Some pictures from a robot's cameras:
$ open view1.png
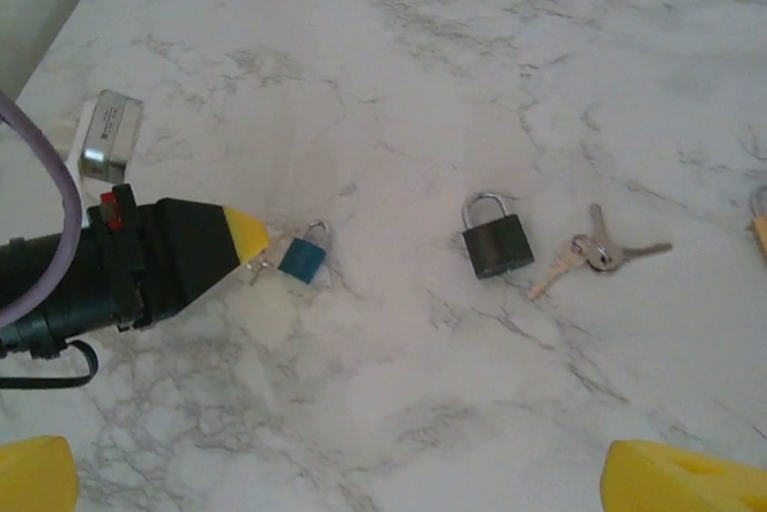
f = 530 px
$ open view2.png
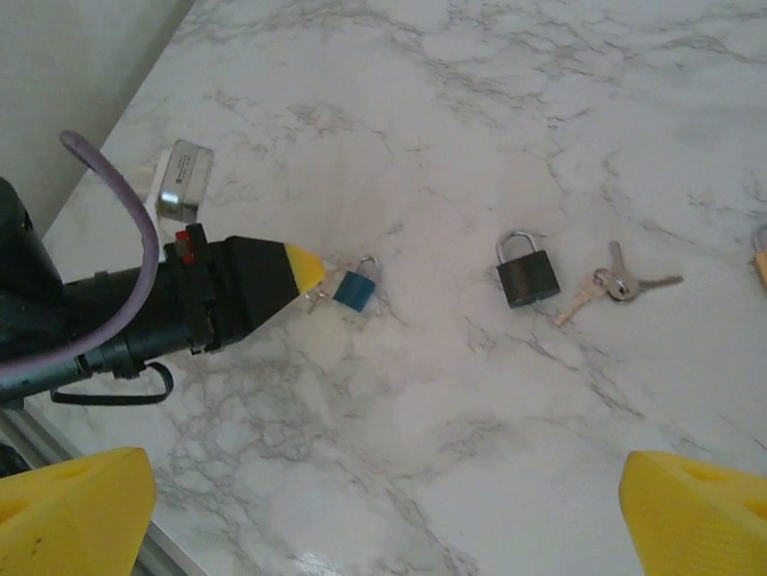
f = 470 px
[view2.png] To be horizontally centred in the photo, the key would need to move left.
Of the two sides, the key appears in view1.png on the right.
